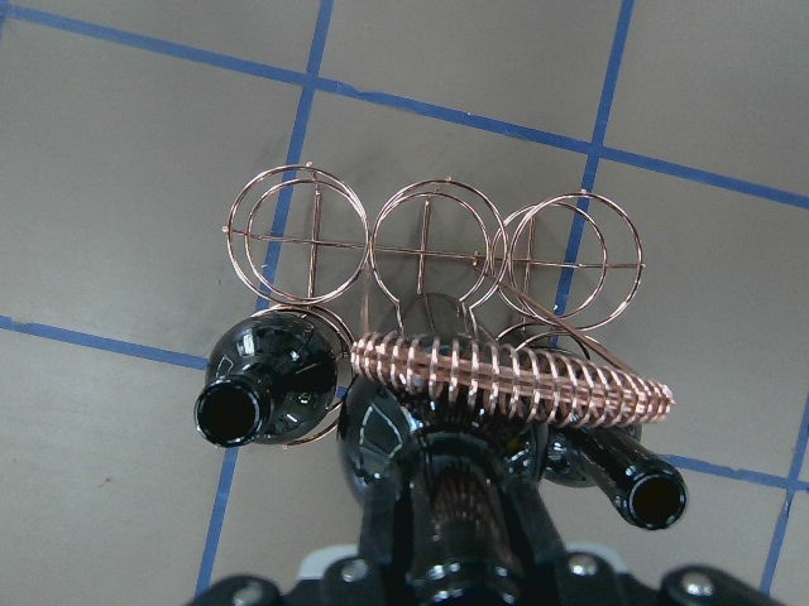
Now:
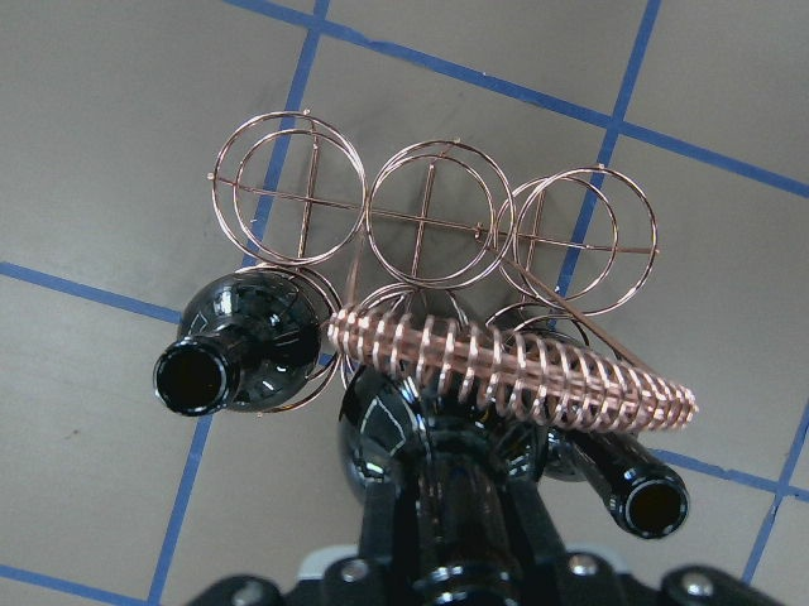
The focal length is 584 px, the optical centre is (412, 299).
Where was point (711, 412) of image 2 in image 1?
[715, 415]
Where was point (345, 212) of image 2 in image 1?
[350, 251]
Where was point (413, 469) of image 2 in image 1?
moved
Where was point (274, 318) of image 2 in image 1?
[294, 354]
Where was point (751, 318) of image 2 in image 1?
[743, 321]
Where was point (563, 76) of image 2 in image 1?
[542, 110]
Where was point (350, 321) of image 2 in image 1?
[369, 348]
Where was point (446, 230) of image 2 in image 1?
[446, 260]
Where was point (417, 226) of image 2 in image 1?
[418, 259]
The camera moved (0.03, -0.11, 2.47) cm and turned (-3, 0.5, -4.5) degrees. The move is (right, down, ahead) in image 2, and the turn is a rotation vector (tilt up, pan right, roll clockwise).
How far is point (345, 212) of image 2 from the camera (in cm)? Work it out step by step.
In image 1: (350, 251)
Lens distortion: small
With the camera's turn undone = (350, 251) rotated by (3, -0.5, 4.5) degrees = (350, 215)
Parallax in x = 350 − 345 = 5 px, too small to triangulate
Depth ≈ 43.9 cm
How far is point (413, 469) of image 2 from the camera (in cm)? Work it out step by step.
In image 1: it moved, so can't triangulate
Depth ≈ 15.0 cm
